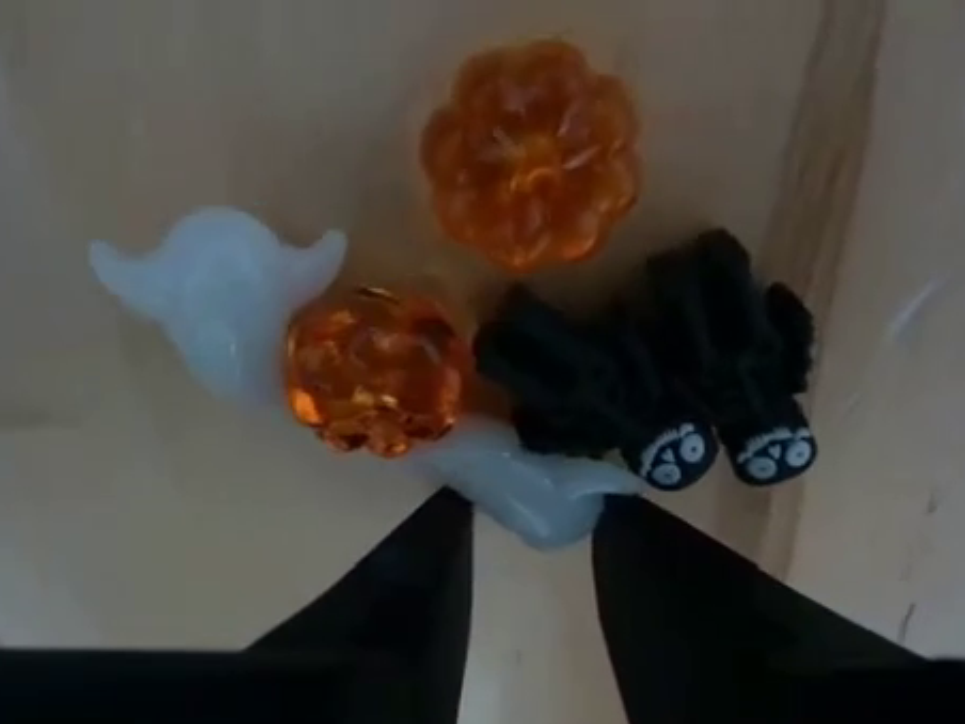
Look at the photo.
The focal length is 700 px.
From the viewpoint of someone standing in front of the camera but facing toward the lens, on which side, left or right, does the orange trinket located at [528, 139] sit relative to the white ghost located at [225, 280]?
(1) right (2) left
2
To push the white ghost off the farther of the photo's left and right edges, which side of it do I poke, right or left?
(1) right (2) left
2
